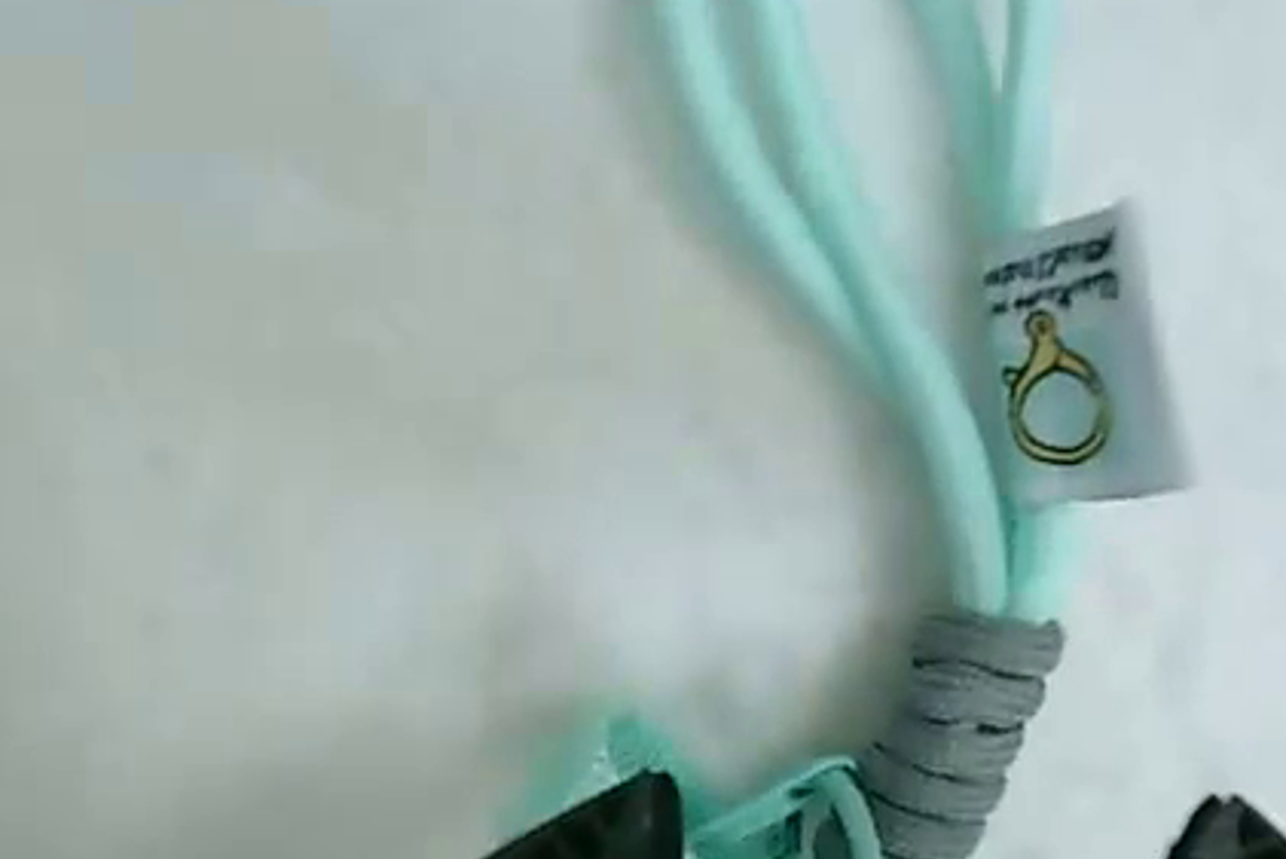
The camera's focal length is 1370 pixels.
* **the small white tag real-world length:** 1.2 inches
* **breadth of the small white tag:** 0.7 inches
* **the small white tag z distance from camera:** 6.1 inches
